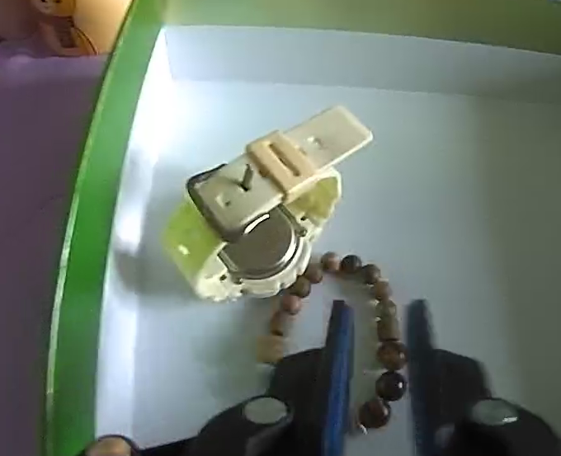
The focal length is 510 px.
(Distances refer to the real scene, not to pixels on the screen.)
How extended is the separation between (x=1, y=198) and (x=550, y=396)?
256 mm

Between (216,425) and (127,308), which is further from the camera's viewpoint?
(127,308)

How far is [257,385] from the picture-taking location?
183 millimetres

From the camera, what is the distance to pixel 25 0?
232 millimetres

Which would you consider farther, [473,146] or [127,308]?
[473,146]

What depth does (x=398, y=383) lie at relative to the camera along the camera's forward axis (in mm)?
180

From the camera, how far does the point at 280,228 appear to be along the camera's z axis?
192mm

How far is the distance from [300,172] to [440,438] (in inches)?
3.85

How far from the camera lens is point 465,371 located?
0.090m

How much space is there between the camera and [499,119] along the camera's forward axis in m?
0.237

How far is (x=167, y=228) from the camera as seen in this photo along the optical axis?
16.0cm

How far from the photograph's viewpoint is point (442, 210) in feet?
0.708

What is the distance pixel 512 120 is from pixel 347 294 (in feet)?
0.423

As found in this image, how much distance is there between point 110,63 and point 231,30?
0.248 feet

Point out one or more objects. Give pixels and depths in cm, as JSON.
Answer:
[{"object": "green box", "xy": [79, 191], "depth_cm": 13.5}]

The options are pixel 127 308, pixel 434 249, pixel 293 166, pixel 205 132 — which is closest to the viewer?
pixel 293 166

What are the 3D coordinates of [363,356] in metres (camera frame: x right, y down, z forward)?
(0.030, 0.049, 0.188)

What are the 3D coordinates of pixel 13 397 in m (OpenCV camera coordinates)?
(-0.110, 0.068, 0.176)
